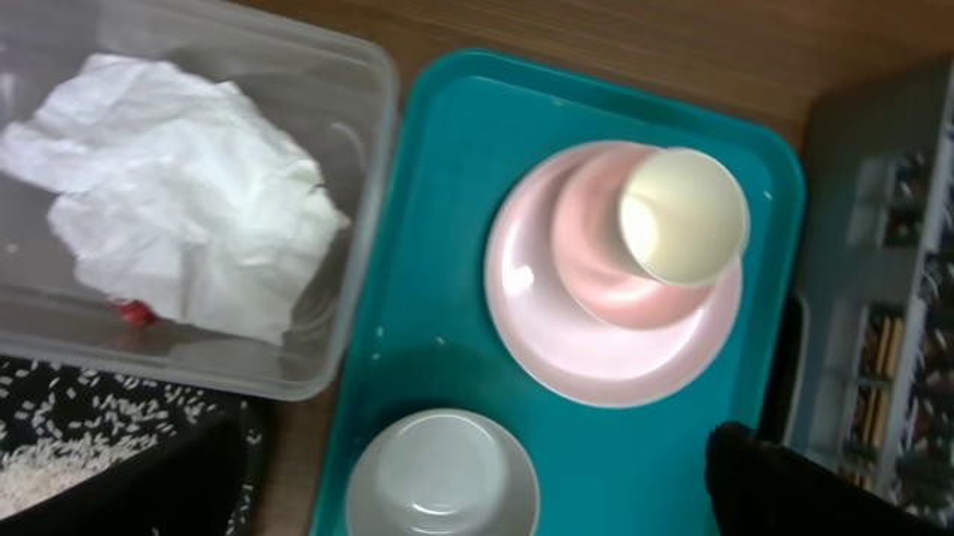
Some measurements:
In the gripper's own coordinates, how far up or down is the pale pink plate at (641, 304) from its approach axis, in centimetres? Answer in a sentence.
The gripper's vertical error to the pale pink plate at (641, 304), expressed in its own frame, is 10.0 centimetres down.

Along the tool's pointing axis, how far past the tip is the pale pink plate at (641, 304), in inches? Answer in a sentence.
In the gripper's forward direction, the gap from the tips to the pale pink plate at (641, 304) measures 8.8 inches.

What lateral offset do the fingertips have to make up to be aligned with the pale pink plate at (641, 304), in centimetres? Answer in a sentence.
Measured sideways from the fingers, the position of the pale pink plate at (641, 304) is 11.5 centimetres right.

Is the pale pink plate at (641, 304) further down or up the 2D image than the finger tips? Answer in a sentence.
In the 2D image, the pale pink plate at (641, 304) appears further up.

